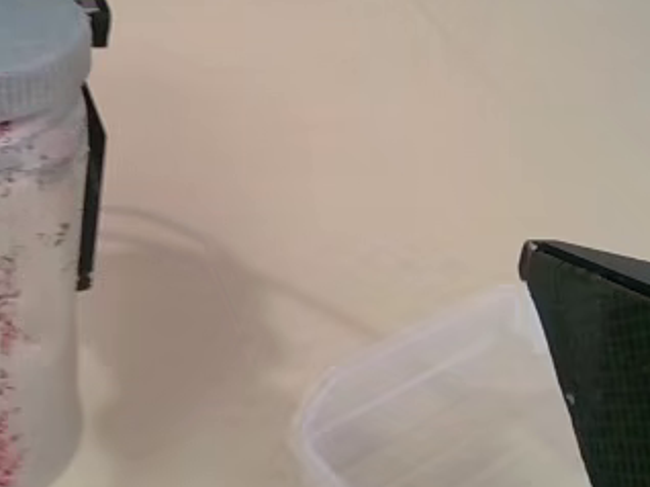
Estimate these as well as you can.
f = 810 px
What is the depth separation between the point at [270, 475] and the point at [209, 244], the farther of the two? (in m)
Answer:
Estimated 0.097 m.
Quick one: the point at [7, 305] or the point at [221, 291], which is farther out from the camera?
Answer:
The point at [221, 291], it's more distant.
Quick one: the point at [3, 72] nearer the lens than the point at [9, 481]?
Answer:
yes
distance camera the point at [88, 195]
(in m)
Answer:
0.175 m, roughly.
